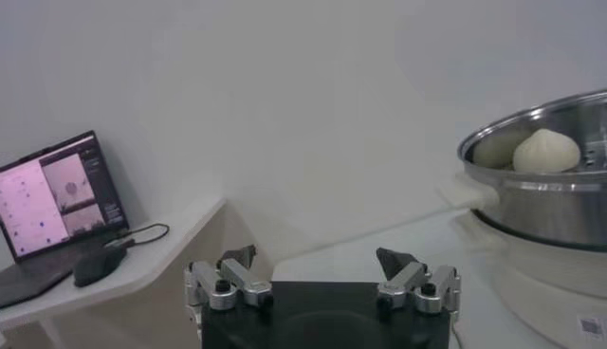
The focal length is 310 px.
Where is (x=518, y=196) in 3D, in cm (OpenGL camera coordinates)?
(20.5, -2.0, -29.7)

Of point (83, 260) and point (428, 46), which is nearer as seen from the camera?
point (83, 260)

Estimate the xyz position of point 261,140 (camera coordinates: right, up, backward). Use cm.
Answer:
(-10.0, 8.0, -71.4)

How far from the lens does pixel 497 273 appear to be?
407mm

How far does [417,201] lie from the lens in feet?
2.350

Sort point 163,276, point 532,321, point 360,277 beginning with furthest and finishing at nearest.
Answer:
point 163,276
point 360,277
point 532,321

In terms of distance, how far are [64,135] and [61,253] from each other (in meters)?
0.283

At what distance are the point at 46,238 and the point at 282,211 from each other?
23.37 inches

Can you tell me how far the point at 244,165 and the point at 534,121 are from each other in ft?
1.827

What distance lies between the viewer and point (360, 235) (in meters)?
0.748

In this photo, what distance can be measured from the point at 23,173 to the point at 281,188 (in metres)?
0.633

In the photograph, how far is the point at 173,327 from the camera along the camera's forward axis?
86.8cm

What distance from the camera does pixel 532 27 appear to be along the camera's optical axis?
1.986 ft

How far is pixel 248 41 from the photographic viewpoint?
661mm

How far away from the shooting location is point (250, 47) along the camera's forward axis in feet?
2.178

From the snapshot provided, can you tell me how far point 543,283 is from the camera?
1.053 ft

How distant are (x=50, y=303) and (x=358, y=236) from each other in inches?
23.10

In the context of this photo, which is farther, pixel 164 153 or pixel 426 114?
pixel 164 153

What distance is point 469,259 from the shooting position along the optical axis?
53.8 centimetres

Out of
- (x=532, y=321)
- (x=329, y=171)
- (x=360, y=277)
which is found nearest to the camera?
(x=532, y=321)

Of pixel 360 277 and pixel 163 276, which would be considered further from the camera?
pixel 163 276

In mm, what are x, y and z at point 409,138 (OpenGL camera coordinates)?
(228, 81, -683)

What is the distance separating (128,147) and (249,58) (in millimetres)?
366
